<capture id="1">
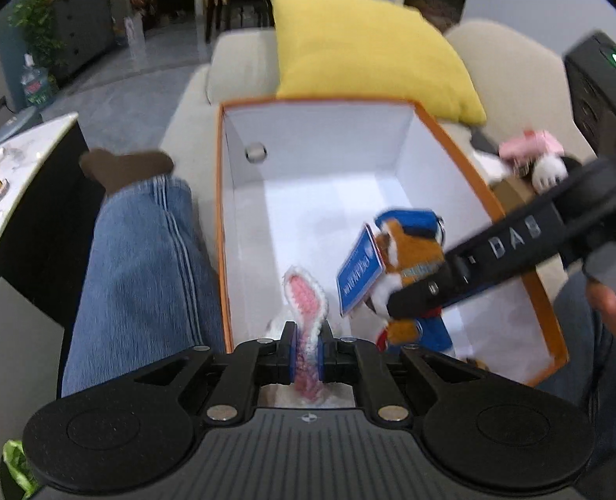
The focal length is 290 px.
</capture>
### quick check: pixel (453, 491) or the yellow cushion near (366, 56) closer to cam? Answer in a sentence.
Of pixel (453, 491) and the yellow cushion near (366, 56), the shallower in depth is pixel (453, 491).

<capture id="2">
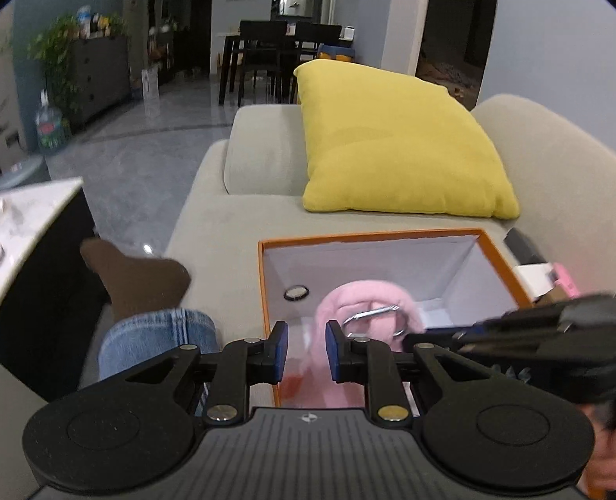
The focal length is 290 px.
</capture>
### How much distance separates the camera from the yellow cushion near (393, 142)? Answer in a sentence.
The distance between the lens and the yellow cushion near (393, 142) is 0.448 m.

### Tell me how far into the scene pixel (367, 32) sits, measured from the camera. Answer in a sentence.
Seen from the camera, pixel (367, 32) lies at a depth of 2.097 m.

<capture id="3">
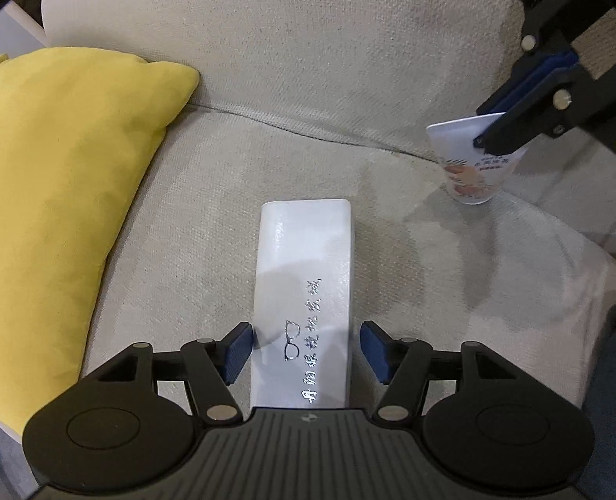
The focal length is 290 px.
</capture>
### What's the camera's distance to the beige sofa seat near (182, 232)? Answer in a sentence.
The camera sees the beige sofa seat near (182, 232) at a depth of 0.206 m.

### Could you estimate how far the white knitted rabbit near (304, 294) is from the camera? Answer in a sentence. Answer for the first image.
The white knitted rabbit near (304, 294) appears at a camera distance of 0.146 m.

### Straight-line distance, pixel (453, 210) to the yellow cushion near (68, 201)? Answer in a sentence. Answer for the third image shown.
The distance from pixel (453, 210) to the yellow cushion near (68, 201) is 0.283 m.

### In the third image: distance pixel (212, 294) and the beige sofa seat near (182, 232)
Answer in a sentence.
In the real scene, pixel (212, 294) and the beige sofa seat near (182, 232) are separated by 0.056 m, point to point.

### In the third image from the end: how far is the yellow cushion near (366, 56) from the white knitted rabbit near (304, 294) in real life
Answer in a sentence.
As the crow flies, the white knitted rabbit near (304, 294) to the yellow cushion near (366, 56) is 0.484 m.

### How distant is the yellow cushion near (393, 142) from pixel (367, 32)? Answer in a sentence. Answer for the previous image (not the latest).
The distance separating pixel (367, 32) and the yellow cushion near (393, 142) is roughly 2.503 m.

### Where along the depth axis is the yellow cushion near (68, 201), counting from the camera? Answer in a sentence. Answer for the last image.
The camera sees the yellow cushion near (68, 201) at a depth of 0.169 m.

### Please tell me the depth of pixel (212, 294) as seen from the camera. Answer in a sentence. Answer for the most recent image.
Relative to the camera, pixel (212, 294) sits at a depth of 0.189 m.

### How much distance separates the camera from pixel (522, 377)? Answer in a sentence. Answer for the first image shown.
Pixel (522, 377) lies at roughly 0.171 m from the camera.

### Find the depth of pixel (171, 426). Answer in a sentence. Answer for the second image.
Along the camera's viewing axis, pixel (171, 426) is 0.051 m out.

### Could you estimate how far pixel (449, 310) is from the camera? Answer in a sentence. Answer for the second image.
Looking through the camera, pixel (449, 310) is about 0.307 m away.

